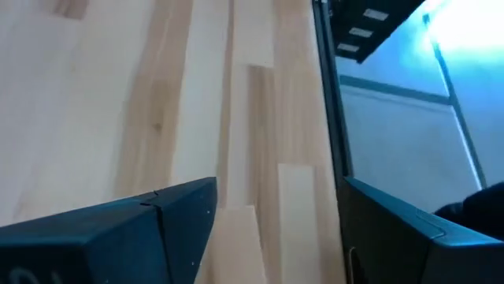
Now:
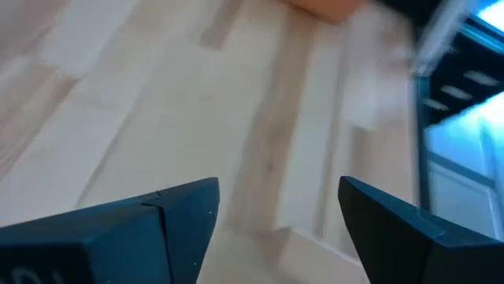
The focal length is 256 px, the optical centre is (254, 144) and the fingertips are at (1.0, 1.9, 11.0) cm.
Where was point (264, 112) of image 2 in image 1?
[144, 72]
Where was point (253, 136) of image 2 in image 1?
[135, 97]
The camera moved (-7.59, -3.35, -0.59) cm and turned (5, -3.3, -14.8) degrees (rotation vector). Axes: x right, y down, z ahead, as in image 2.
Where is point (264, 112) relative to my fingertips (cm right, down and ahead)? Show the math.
In image 1: (144, 72)
Lens distortion: small
Without the rotation = (144, 72) rotated by (-5, 3.3, 14.8) degrees = (181, 74)
Parallax in x = 181 - 264 = -83 px
Pixels from centre = 181 - 254 = -73 px
Depth = (focal length * move right - pixels from centre * move ahead) / parallax = (256 * (-7.59) - (-73) * (-0.59)) / (-83) = (-1943.04 - 43.07) / (-83) = -1986.11 / (-83) = 23.9 cm
Right of the camera = (x - centre x) * depth / focal length = (264 - 254) * 23.9 / 256 = 0.9 cm
Down from the camera = (y - centre y) * depth / focal length = (112 - 144) * 23.9 / 256 = -3.0 cm
From the fingertips = (right, down, depth) - fingertips = (0.9, -3.0, 23.9) - (1.0, 1.9, 11.0) = (-0.1, -4.9, 12.9) cm
Between the fingers? no
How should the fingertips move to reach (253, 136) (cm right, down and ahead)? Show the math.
In image 1: (135, 97)
Lens distortion: small
Without the rotation = (135, 97) rotated by (-5, 3.3, 14.8) degrees = (166, 95)
Parallax in x = 166 - 253 = -87 px
Pixels from centre = 166 - 254 = -88 px
Depth = (focal length * move right - pixels from centre * move ahead) / parallax = (256 * (-7.59) - (-88) * (-0.59)) / (-87) = (-1943.04 - 51.92) / (-87) = -1994.96 / (-87) = 22.9 cm
Right of the camera = (x - centre x) * depth / focal length = (253 - 254) * 22.9 / 256 = -0.1 cm
Down from the camera = (y - centre y) * depth / focal length = (136 - 144) * 22.9 / 256 = -0.7 cm
From the fingertips = (right, down, depth) - fingertips = (-0.1, -0.7, 22.9) - (1.0, 1.9, 11.0) = (-1.1, -2.6, 11.9) cm
Between the fingers? no
